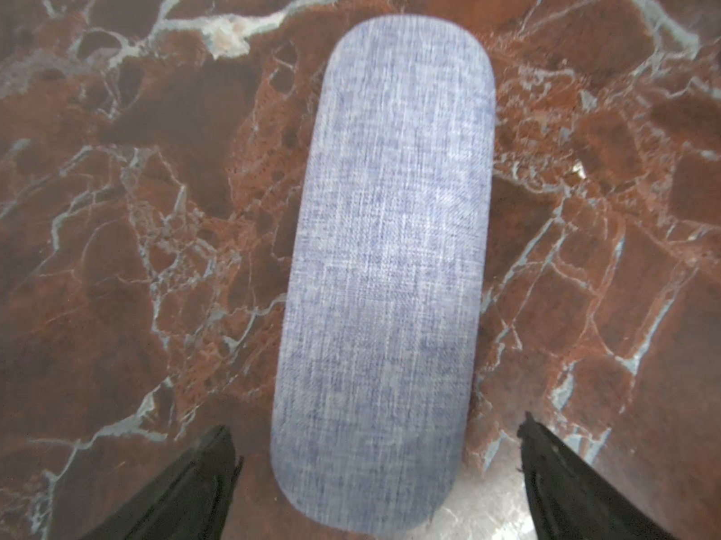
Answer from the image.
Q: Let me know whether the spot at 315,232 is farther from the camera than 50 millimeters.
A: yes
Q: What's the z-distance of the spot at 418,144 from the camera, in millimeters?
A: 93 millimeters
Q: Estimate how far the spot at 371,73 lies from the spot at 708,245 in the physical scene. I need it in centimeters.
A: 14 centimeters
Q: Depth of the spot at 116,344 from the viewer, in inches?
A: 5 inches
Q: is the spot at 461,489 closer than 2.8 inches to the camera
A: no
